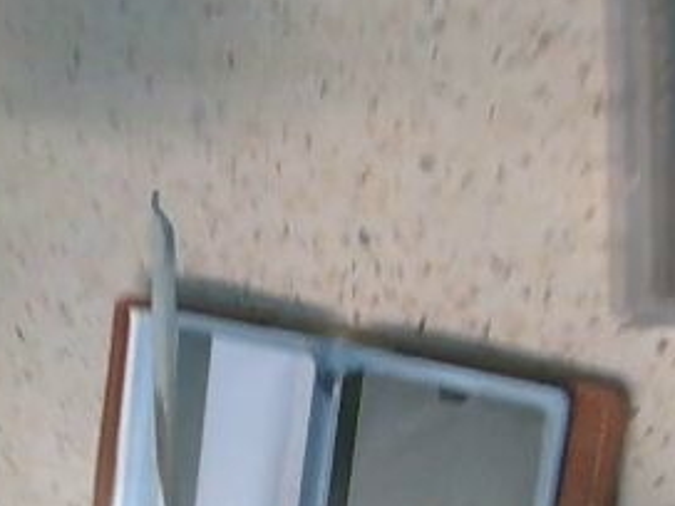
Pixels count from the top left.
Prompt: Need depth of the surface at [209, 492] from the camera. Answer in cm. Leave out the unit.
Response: 28.6

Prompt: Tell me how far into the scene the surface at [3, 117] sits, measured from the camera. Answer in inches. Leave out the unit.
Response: 14.4

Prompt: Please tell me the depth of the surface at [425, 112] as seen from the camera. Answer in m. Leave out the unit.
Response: 0.266

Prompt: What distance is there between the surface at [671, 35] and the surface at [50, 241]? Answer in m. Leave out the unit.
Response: 0.215

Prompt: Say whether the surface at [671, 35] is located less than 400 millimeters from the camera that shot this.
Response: Yes

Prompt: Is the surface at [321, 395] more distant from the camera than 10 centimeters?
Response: Yes

